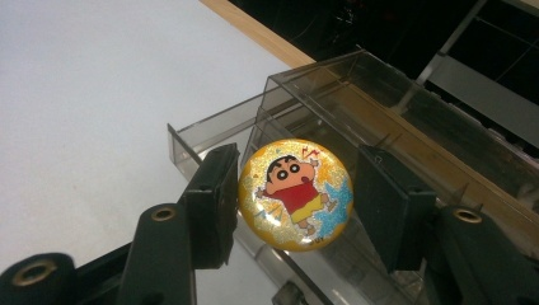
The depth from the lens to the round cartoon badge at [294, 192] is 3.4 inches.
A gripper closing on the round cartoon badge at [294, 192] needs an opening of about 1.4 inches.
